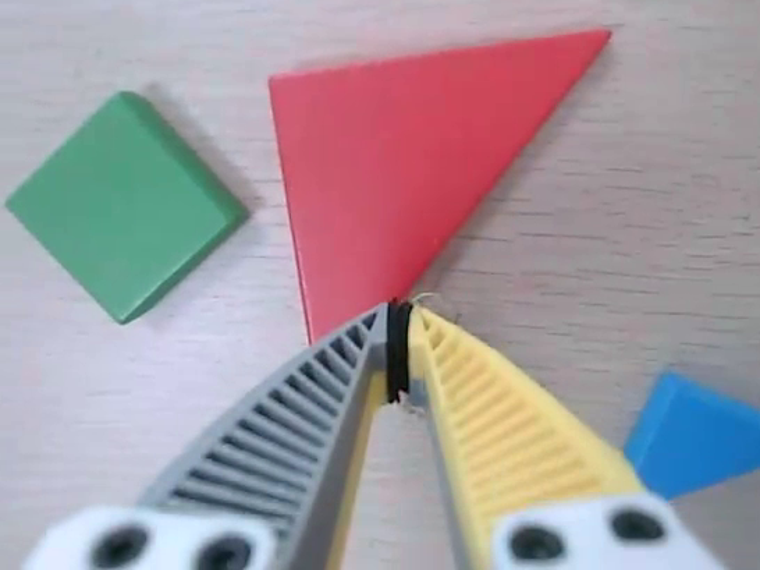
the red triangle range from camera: 132mm
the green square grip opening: 37mm
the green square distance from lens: 133mm
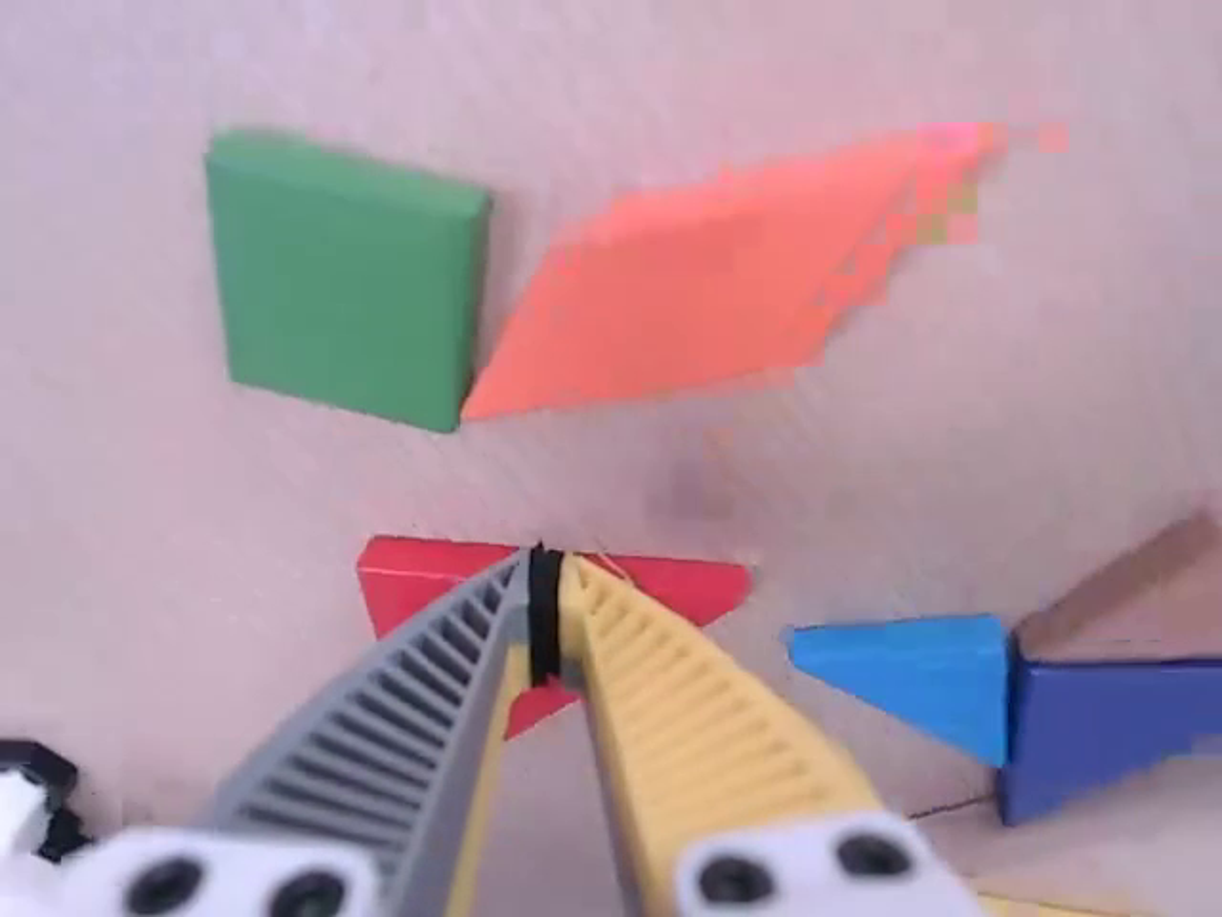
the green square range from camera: 111mm
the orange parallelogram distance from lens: 110mm
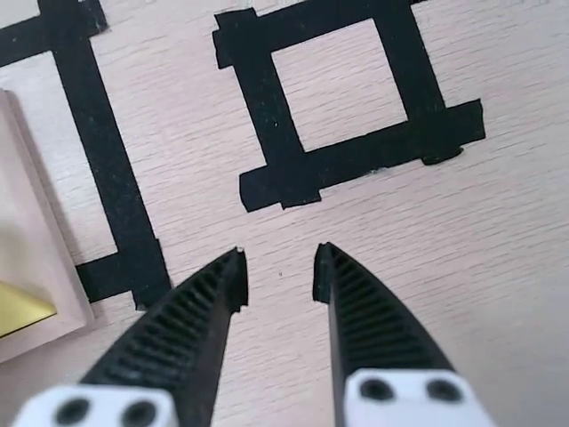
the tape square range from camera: 189mm
